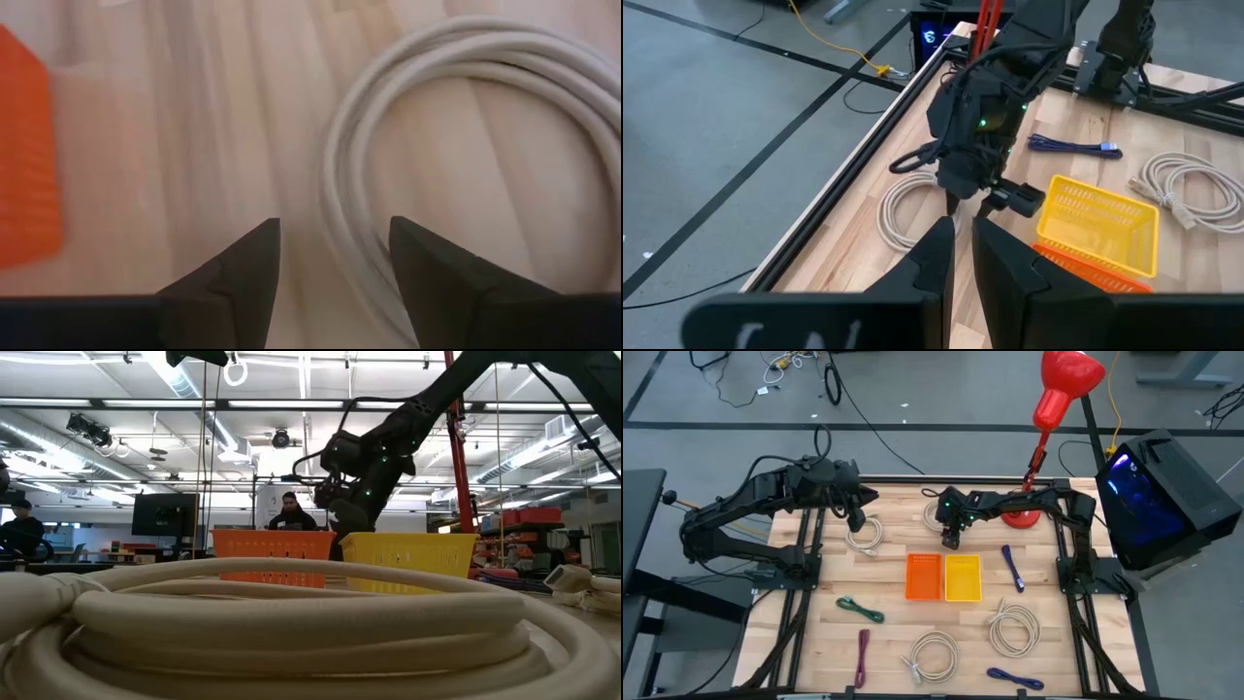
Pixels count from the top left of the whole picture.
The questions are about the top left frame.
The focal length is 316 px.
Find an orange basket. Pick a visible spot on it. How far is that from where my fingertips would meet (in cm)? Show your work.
Where the fingertips would meet: pixel (338, 231), depth ≈ 10.9 cm
Orange basket: pixel (23, 154), depth ≈ 11.6 cm
Ahead = object depth − fingertip depth = 11.6 − 10.9 = 0.7 cm
Right of the fingertips ≈ -11.6 cm
Down from the fingertips ≈ -2.7 cm
Straight-line distance = √(ahead² + right² + down²) = √(0.7² + (-11.6)² + (-2.7)²) = 11.9 cm
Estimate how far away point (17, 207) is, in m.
0.109
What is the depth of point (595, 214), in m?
0.128
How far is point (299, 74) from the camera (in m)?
0.144
